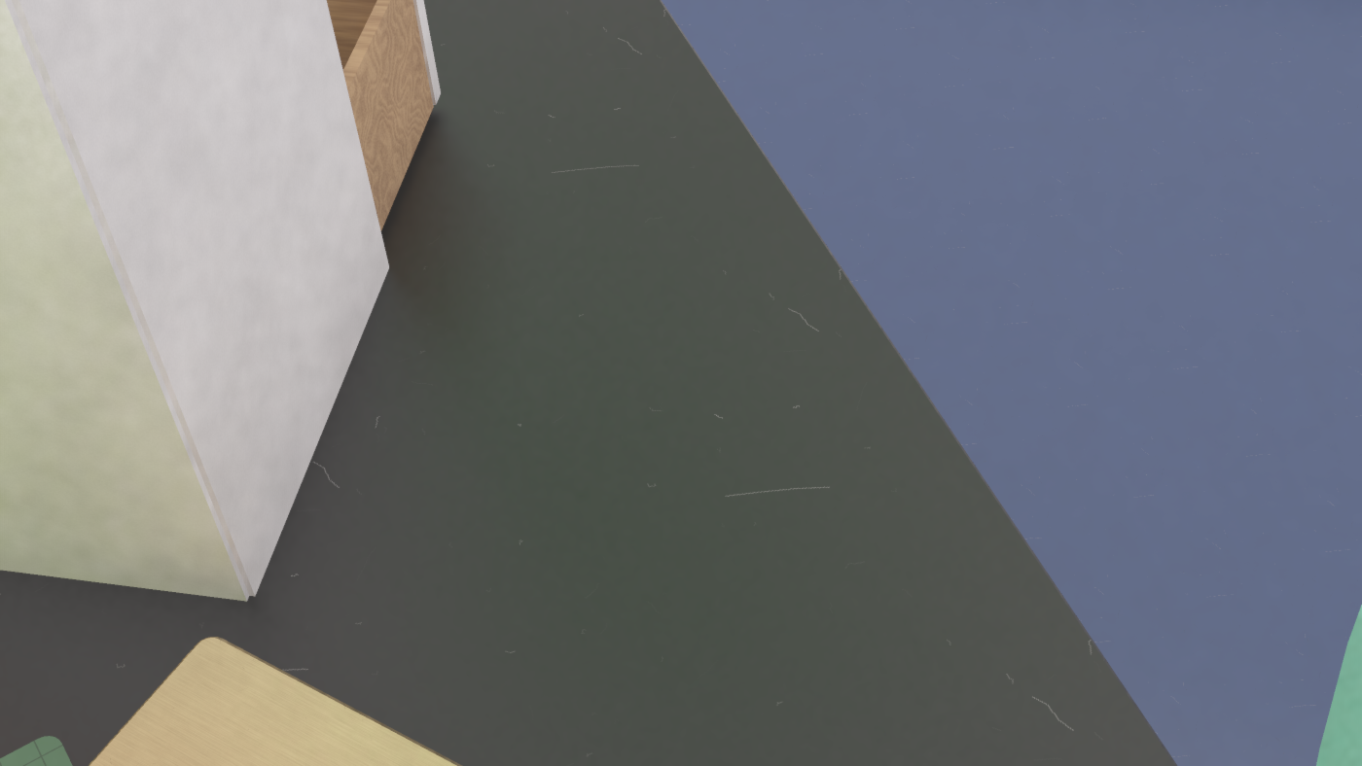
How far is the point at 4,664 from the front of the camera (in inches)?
33.64

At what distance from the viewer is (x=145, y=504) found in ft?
2.70

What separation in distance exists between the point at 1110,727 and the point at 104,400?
48.4cm

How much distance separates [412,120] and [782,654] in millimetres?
442

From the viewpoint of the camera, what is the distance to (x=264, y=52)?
0.82 m

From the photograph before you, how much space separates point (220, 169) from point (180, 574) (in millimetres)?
215

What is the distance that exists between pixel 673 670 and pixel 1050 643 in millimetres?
184

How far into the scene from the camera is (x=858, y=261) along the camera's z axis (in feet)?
7.72

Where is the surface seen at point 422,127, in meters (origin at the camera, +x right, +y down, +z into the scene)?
(-0.166, -0.164, 1.104)

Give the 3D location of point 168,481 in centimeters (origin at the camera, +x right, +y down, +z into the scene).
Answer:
(-24.0, 4.6, 80.5)

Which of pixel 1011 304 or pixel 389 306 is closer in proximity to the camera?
pixel 389 306

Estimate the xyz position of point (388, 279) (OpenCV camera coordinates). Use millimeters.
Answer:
(-174, -62, 1025)

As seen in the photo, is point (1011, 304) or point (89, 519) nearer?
point (89, 519)

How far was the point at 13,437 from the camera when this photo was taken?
0.80 meters

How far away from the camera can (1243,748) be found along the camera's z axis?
1.84 metres

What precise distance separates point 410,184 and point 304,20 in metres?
0.23

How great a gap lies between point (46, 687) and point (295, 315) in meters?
0.22

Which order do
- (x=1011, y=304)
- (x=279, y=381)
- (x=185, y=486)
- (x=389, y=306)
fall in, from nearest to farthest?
(x=185, y=486), (x=279, y=381), (x=389, y=306), (x=1011, y=304)

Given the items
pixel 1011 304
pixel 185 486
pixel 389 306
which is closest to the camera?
pixel 185 486

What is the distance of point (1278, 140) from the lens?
97.73 inches

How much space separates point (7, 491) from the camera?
83.6 centimetres

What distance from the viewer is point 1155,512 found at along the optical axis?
2048 mm

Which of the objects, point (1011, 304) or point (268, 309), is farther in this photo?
point (1011, 304)
